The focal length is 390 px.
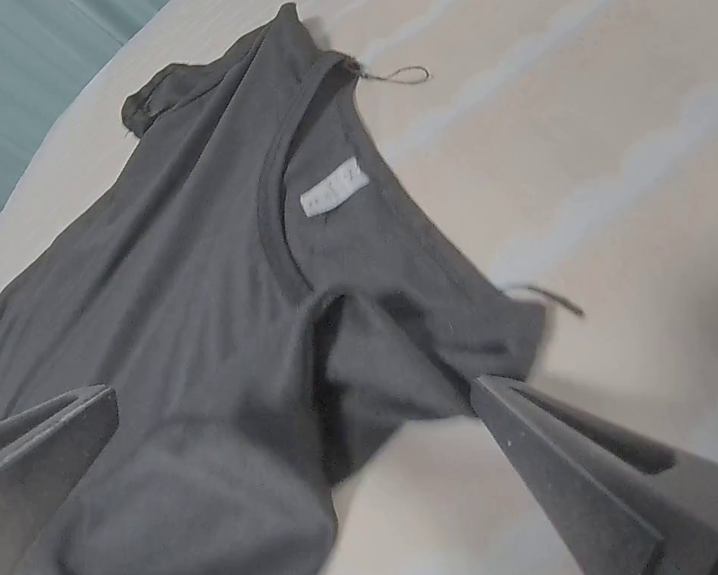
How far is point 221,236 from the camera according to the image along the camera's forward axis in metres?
0.198

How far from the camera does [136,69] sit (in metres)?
0.590

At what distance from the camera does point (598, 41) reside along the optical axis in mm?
131

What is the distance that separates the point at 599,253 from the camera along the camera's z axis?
11.2cm

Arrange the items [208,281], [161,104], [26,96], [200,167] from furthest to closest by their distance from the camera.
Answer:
1. [26,96]
2. [161,104]
3. [200,167]
4. [208,281]

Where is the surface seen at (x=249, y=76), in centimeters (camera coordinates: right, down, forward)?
(-7.1, -14.1, 22.9)

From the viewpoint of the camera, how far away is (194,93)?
281 millimetres

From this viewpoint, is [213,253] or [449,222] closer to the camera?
[449,222]

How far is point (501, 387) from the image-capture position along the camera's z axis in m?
0.100

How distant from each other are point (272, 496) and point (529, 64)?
19.5 centimetres

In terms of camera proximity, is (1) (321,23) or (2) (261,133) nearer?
(2) (261,133)

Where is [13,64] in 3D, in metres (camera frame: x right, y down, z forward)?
(-1.492, -0.905, 1.081)

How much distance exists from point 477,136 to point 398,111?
0.150 feet

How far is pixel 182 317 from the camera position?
0.192 meters

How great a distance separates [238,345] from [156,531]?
92 mm

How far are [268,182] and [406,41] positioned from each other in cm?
11.2

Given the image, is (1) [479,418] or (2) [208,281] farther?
(2) [208,281]

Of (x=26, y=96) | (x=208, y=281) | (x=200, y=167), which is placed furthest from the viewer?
(x=26, y=96)

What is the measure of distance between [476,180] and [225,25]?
417 mm

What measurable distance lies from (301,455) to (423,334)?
5.7 cm

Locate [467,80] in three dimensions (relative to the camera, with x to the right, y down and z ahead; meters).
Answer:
(0.053, -0.091, 0.161)

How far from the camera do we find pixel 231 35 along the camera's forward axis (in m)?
0.354

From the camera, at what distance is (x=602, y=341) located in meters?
0.105
